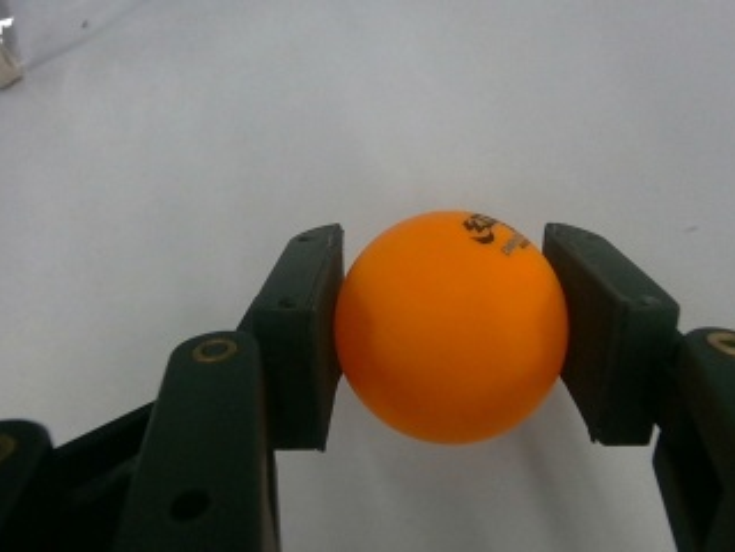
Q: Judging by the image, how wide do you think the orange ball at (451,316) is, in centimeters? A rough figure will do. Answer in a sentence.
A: To fit around the orange ball at (451,316), the fingers should spread 4 cm.
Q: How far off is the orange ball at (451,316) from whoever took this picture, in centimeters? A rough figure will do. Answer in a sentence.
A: The camera is separated from the orange ball at (451,316) by 8 cm.
